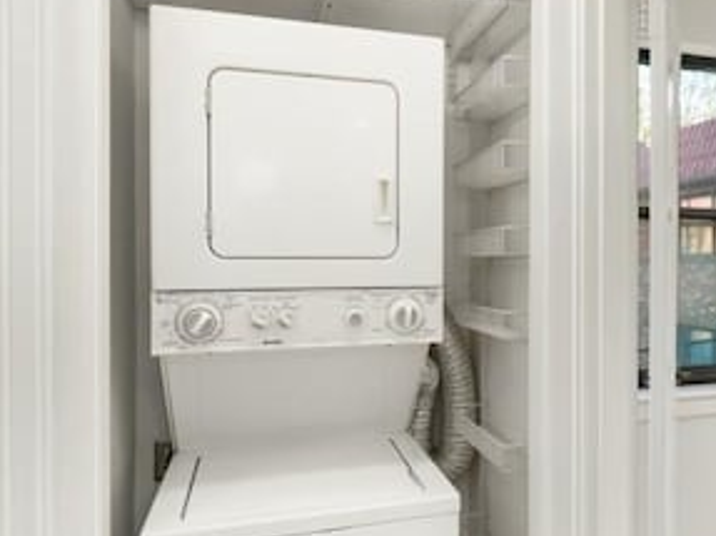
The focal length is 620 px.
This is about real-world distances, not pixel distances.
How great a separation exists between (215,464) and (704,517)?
6.27 ft

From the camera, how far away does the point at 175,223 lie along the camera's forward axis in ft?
4.74

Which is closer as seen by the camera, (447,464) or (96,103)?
(96,103)

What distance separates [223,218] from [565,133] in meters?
0.78

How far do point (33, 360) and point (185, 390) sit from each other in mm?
530

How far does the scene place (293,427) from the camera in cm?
177

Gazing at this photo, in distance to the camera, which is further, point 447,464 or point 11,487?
point 447,464

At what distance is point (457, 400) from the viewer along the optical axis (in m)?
1.87

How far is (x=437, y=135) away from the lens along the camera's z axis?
150 centimetres

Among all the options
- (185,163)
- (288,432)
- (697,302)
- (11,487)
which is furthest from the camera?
(697,302)

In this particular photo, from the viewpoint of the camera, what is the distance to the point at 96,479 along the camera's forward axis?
129cm

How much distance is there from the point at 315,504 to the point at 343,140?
801 millimetres

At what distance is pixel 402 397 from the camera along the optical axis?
5.92ft

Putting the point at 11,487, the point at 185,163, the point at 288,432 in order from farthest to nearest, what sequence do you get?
the point at 288,432
the point at 185,163
the point at 11,487

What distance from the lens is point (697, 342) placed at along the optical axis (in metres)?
2.41

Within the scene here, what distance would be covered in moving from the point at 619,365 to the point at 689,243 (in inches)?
57.3

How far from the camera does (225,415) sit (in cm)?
175

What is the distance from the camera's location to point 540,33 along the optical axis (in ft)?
4.42

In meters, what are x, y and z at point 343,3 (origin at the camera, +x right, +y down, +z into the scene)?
(-0.02, -0.74, 1.77)

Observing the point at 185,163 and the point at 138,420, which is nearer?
the point at 185,163

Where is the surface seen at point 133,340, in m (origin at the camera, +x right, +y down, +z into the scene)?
(-0.59, 0.20, 1.92)

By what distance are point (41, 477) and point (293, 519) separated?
17.5 inches

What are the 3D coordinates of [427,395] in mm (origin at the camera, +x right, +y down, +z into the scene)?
(227, 385, 1885)
